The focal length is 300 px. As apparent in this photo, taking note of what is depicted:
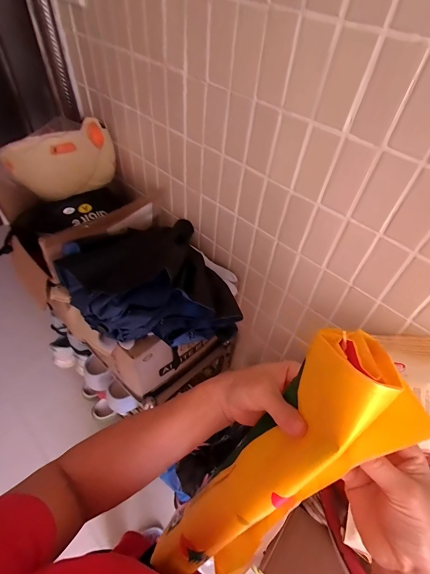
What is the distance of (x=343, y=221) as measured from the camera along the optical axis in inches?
17.48

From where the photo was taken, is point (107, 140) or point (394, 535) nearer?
point (394, 535)

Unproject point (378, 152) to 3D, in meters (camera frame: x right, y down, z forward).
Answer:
(0.198, -0.162, 0.370)

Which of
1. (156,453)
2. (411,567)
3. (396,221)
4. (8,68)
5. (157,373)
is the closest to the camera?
(411,567)

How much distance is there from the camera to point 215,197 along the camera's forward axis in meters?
0.61

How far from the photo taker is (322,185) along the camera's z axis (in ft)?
1.44

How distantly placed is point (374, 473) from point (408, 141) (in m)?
0.34

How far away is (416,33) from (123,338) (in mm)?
545

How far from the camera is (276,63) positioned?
1.328 ft

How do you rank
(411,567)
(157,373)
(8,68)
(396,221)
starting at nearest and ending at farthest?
(411,567) → (396,221) → (157,373) → (8,68)

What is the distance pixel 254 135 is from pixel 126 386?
22.87 inches

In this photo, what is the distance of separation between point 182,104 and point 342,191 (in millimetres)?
325

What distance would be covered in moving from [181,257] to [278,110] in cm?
27.0

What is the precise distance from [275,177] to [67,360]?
95.4 cm

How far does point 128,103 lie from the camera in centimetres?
64.9

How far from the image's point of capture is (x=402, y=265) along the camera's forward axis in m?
0.41

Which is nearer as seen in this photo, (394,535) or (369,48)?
(394,535)

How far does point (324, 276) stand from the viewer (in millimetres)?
513

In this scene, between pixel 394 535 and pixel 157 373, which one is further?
pixel 157 373

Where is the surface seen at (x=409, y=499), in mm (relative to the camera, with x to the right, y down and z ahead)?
(141, 153, 210)

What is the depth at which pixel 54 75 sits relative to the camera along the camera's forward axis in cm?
76.2

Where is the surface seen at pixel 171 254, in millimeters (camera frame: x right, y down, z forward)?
(-76, -56, 534)

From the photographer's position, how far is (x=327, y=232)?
0.47 m
